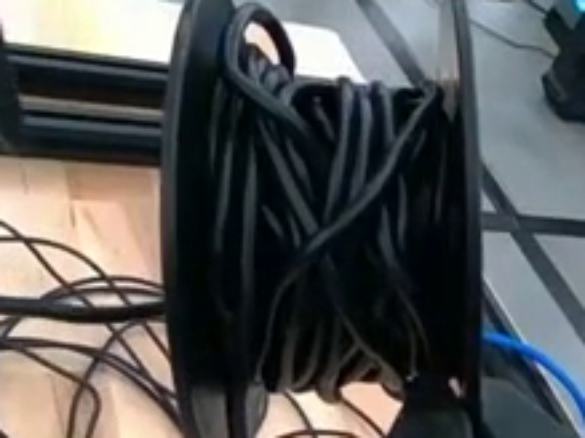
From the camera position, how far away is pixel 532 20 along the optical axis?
320.7cm

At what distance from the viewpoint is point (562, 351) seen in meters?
1.769

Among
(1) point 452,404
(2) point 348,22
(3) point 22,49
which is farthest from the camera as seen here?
(2) point 348,22

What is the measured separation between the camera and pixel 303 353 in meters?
0.116

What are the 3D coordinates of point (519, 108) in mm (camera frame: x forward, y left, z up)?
(2603, -696, 338)

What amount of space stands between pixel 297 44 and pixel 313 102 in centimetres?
52.9

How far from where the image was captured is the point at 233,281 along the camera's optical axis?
0.114 meters

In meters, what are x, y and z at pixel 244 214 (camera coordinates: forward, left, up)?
(0.113, 0.006, 0.000)

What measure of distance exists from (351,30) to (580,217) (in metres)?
0.897

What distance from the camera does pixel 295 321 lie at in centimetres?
11.4

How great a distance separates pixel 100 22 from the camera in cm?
57.0

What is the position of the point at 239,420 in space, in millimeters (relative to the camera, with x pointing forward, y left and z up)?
(117, 7, -27)

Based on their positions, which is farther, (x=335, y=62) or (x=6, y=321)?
(x=335, y=62)

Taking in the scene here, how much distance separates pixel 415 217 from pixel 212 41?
0.118 feet

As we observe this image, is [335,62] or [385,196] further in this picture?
[335,62]

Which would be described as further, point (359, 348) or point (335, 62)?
point (335, 62)

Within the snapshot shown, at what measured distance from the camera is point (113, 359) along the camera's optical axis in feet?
1.194

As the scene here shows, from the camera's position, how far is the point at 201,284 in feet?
0.372

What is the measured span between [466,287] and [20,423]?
0.879 feet

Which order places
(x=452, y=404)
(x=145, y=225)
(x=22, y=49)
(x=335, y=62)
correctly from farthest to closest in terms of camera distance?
(x=335, y=62), (x=22, y=49), (x=145, y=225), (x=452, y=404)

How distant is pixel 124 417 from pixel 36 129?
0.553 ft

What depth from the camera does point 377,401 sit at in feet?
1.280
